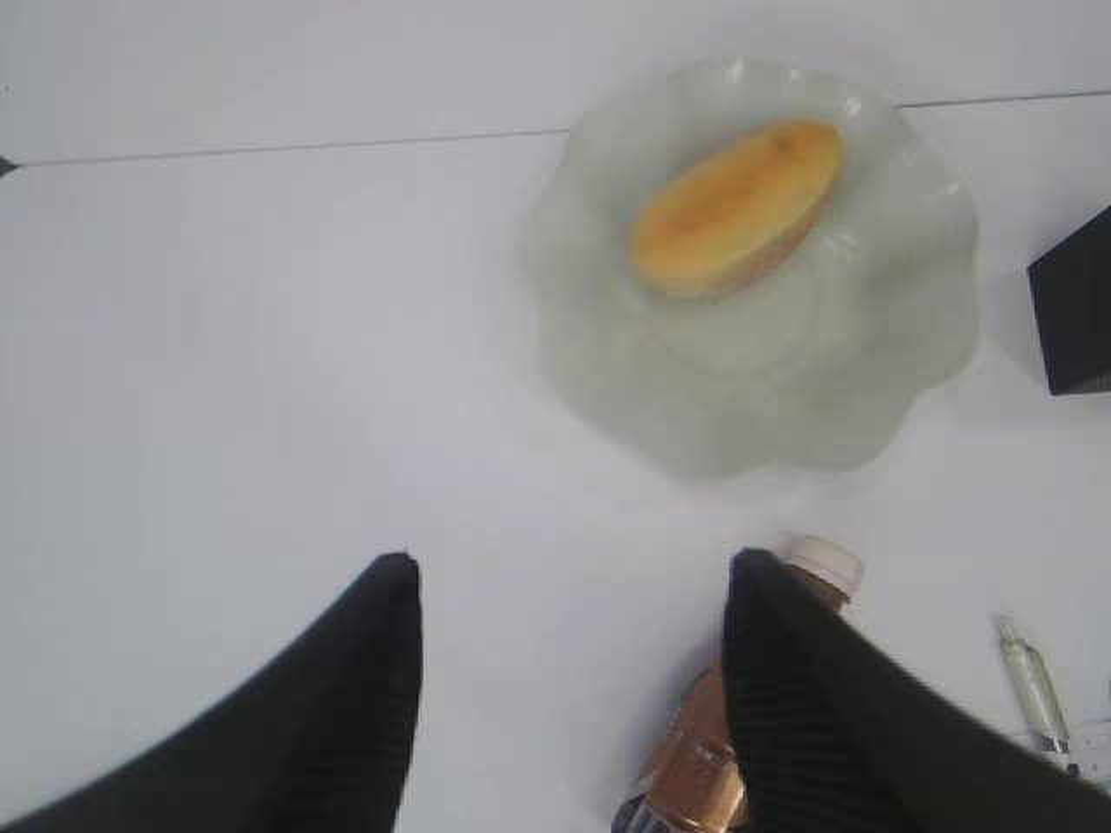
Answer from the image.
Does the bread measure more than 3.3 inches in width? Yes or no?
No

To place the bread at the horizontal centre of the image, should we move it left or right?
left

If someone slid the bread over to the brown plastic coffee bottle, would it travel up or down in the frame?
down

